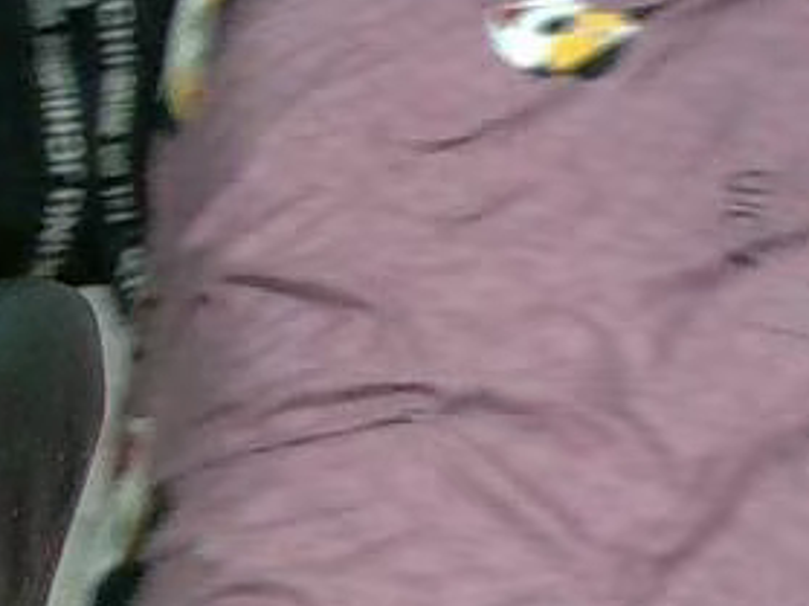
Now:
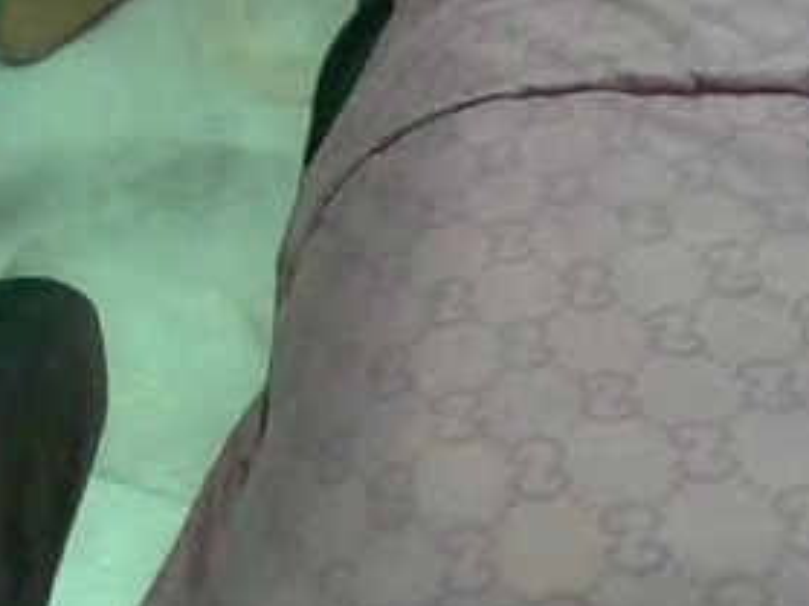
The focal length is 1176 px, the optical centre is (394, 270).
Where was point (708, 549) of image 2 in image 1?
out of view
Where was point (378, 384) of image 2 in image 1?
out of view
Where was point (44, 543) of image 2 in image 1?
on the gripper
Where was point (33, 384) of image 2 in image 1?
on the gripper
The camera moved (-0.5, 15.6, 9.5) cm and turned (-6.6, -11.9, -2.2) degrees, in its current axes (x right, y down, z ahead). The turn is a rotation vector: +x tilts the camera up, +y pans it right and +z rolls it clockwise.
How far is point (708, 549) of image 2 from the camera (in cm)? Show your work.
Same point in image 1: out of view, so can't triangulate
Depth ≈ 21.5 cm
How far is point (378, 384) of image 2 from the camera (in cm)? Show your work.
Same point in image 1: out of view, so can't triangulate
Depth ≈ 26.4 cm
